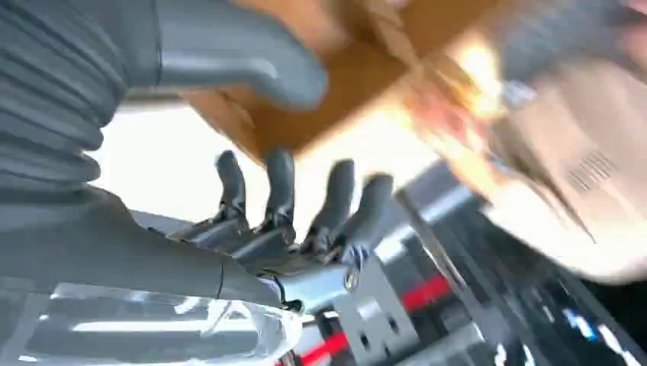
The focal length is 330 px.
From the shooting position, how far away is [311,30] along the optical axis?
0.243m

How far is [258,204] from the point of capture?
0.532m
